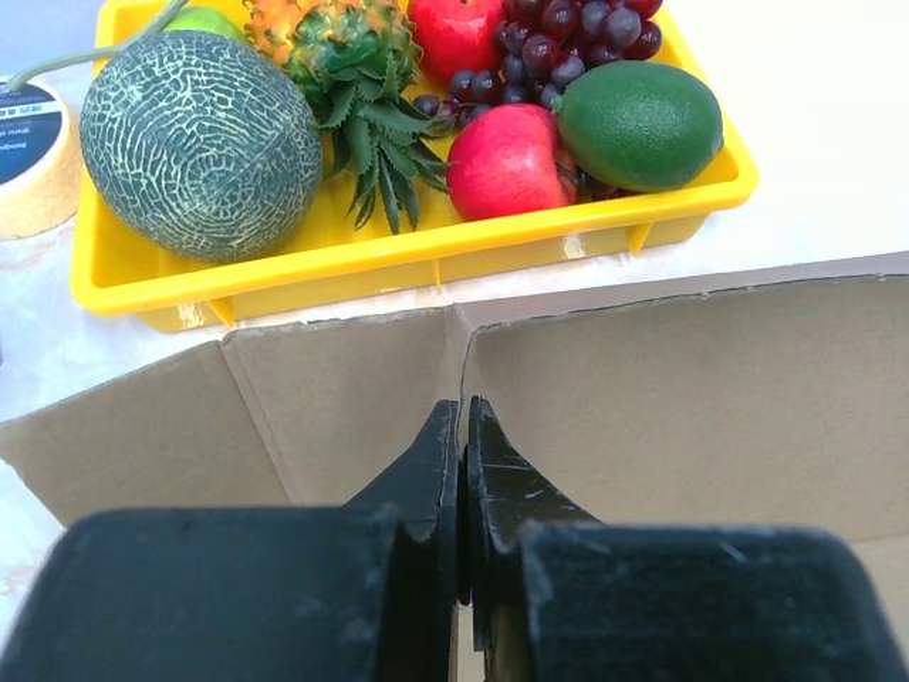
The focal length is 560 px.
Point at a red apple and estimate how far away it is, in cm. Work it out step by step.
Position in the image: (506, 157)
Endpoints: (449, 169), (565, 150)
Span in pixels = sqrt((565 - 449)^2 + (169 - 150)^2) = 118 px
Physical span ≈ 6.5 cm
Depth = focal length * physical span / span in pixels = 560 * 6.5 / 118 = 30.8 cm
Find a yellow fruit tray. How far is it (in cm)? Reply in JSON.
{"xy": [333, 263], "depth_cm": 28.1}
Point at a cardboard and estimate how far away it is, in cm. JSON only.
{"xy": [740, 405], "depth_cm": 19.3}
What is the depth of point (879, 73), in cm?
43.0
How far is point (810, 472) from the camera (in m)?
0.221
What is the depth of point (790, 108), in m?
0.414
